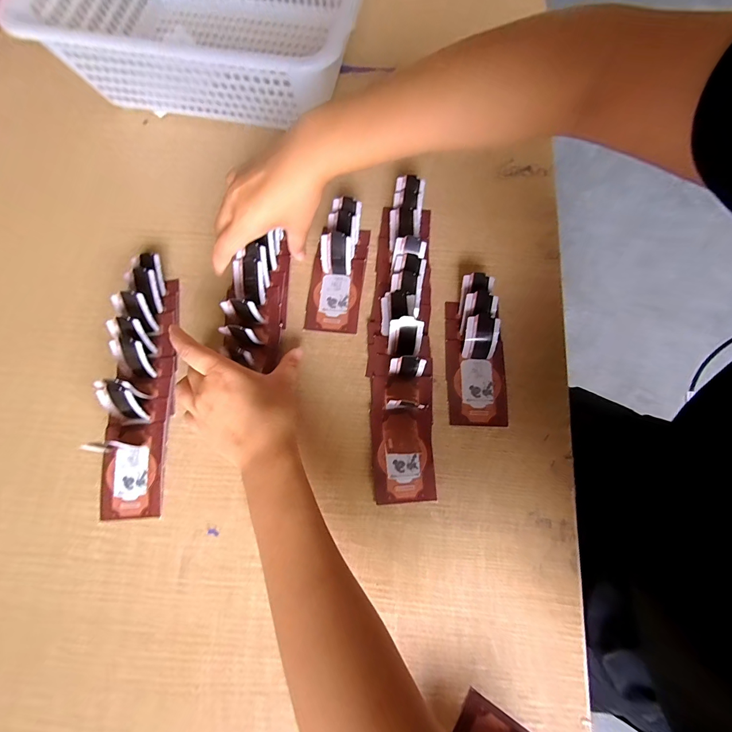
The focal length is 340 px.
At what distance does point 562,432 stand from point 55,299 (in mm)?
536

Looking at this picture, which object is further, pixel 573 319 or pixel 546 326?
pixel 573 319

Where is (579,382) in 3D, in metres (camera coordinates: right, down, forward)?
(0.687, 0.054, 1.089)

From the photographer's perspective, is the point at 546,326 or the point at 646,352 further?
the point at 646,352

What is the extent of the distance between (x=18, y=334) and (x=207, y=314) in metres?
0.197

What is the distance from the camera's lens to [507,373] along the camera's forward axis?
32.9 centimetres

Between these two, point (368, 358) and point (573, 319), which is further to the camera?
point (573, 319)

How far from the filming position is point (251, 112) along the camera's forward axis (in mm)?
386

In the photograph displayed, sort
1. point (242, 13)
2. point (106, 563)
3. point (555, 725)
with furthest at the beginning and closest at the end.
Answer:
point (242, 13) > point (106, 563) > point (555, 725)

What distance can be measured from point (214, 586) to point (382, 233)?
0.372 metres

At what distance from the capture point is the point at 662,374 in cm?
110.3

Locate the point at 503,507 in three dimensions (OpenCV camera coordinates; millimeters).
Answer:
(122, 125, 299)

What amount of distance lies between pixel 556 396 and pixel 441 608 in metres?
0.213

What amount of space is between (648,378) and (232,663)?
132.8 centimetres

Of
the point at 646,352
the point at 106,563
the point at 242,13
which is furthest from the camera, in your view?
the point at 646,352

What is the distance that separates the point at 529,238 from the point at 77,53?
0.512 m

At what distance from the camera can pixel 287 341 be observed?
344mm

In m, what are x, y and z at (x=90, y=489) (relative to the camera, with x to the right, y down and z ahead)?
(-0.253, 0.113, 0.310)

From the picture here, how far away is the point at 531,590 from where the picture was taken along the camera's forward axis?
0.928 feet

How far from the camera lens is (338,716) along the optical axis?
169 mm

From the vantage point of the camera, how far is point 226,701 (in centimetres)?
26.6

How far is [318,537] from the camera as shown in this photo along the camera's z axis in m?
0.218

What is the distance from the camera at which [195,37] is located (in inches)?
18.01
